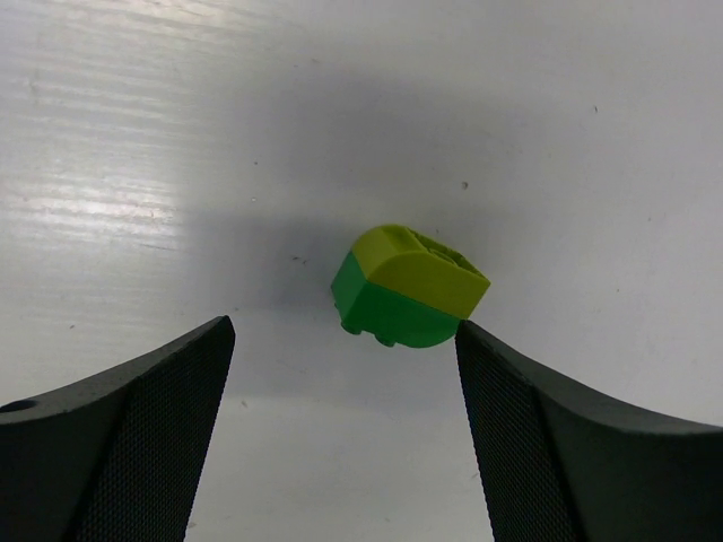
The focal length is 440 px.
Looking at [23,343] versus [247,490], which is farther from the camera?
[247,490]

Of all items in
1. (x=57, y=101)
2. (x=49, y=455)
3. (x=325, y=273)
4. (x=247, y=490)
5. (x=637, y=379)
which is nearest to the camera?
(x=49, y=455)

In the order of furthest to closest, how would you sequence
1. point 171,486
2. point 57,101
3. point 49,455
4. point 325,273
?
point 325,273
point 57,101
point 171,486
point 49,455

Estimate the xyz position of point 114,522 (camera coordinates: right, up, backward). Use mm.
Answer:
(-46, -46, -82)

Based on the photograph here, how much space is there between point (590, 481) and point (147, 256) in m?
0.16

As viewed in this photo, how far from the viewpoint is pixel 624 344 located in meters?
0.24

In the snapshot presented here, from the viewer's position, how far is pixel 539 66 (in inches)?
6.82

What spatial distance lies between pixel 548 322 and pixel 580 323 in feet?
0.06

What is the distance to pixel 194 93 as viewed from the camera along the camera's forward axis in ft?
0.50

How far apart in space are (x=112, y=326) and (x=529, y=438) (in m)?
0.17

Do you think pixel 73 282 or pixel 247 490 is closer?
pixel 73 282

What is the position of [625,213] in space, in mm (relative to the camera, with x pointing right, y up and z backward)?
(127, 29, -209)

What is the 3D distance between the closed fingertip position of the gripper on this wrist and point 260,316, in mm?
57

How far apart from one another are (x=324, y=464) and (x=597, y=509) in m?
0.19

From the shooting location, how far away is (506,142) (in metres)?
0.18

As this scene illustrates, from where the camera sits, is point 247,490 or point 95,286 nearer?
point 95,286

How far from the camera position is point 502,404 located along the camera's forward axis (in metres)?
0.10

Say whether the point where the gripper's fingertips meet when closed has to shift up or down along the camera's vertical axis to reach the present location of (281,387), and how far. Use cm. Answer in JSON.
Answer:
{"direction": "down", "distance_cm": 3.7}

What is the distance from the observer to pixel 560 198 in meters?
0.20

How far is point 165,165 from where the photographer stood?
16.0 centimetres

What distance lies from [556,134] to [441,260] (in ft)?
0.26

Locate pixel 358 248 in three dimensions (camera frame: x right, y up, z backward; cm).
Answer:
(-0.1, 1.0, -18.0)

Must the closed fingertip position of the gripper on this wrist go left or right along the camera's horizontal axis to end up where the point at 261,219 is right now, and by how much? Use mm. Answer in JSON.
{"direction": "left", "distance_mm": 33}

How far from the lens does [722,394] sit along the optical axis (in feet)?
0.92

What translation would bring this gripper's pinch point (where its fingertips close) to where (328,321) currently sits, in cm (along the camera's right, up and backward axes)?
(-0.8, -0.4, -5.1)

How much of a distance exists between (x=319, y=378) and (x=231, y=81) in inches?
5.27

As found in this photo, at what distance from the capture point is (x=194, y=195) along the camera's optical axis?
0.548ft
